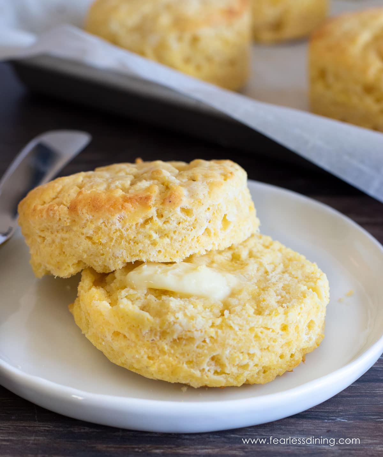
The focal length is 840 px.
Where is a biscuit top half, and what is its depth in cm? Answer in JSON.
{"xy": [136, 214], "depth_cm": 22.8}
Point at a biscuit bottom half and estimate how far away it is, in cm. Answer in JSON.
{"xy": [206, 323], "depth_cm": 21.6}
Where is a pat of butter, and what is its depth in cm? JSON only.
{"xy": [183, 279], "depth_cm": 22.7}
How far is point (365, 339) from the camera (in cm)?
23.4
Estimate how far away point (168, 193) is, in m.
0.234
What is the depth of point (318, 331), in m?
0.229
